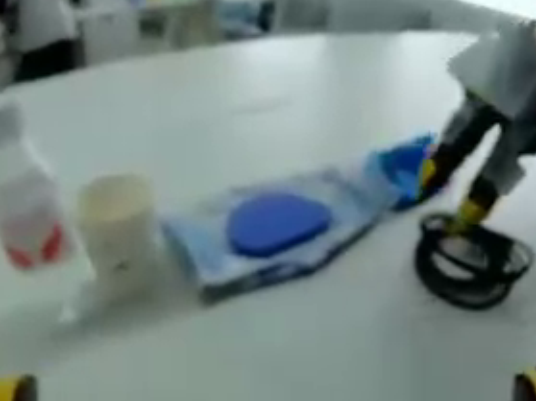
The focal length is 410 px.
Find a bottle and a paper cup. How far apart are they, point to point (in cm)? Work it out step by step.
Bottle: at (20, 183), depth ≈ 22.9 cm
Paper cup: at (120, 231), depth ≈ 28.4 cm
Difference across the image ≈ 6.2 cm
Depth difference = 28.4 − 22.9 = 5.5 cm
Total distance = √(difference across the image² + depth difference²) = √(6.2² + 5.5²) = 8.3 cm
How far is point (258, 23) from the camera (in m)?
2.758
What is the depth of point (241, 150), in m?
0.562
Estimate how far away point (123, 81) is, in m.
0.887
